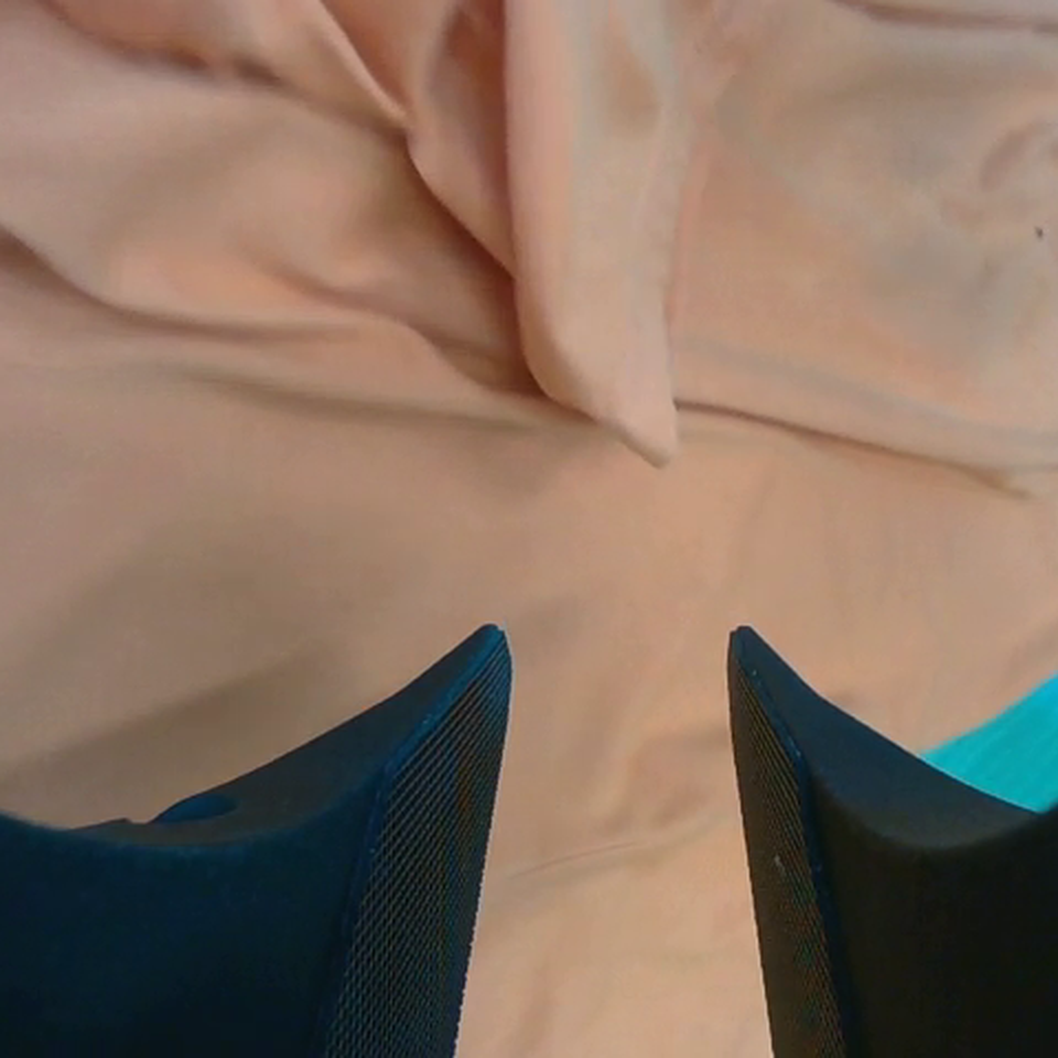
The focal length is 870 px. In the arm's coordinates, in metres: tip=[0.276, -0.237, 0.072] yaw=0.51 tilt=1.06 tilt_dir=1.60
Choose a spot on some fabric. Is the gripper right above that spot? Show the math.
Fabric: at (631, 329)
Spot straight below the gripper: (456, 612)
Error right in the image ≈ 0.024 m
Error up in the image ≈ 0.061 m
Image right, in the arm's axes = (cos(yaw), sin(yaw)) = (cos(0.51), sin(0.51)) = (0.873, 0.488)
Image up, in the arm's axes = (-sin(yaw), cos(yaw)) = (-0.488, 0.873)
Move = error right × image right + error up × image up = 0.024 × (0.873, 0.488) + 0.061 × (-0.488, 0.873) = (-0.009, 0.065) m
Goal = tip + move = (0.276, -0.237) + (-0.009, 0.065) = (0.267, -0.172) m
Length of the move = √((-0.009)² + 0.065²) = 0.066 m
Lined up (within 0.02 m)? 0.066 ≥ 0.02, so no
